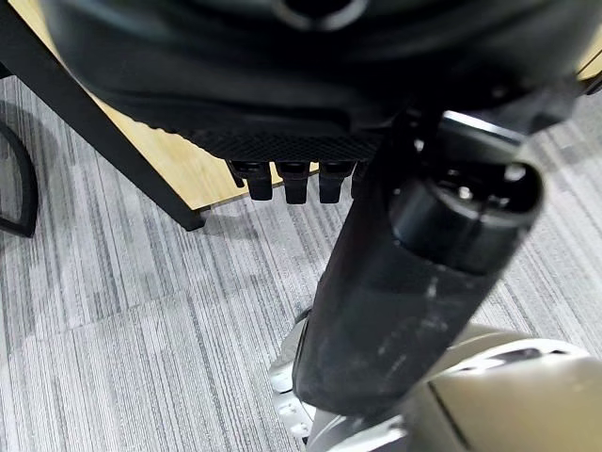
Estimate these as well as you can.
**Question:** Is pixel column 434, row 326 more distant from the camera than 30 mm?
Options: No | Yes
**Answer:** Yes

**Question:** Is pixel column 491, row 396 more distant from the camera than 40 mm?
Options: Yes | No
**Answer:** Yes

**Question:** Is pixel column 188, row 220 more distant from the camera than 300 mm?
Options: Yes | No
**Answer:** Yes

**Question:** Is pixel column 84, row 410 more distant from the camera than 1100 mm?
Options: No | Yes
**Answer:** No

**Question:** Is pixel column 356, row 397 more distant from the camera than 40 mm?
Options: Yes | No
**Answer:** Yes

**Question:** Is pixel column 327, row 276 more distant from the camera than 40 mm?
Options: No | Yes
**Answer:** Yes

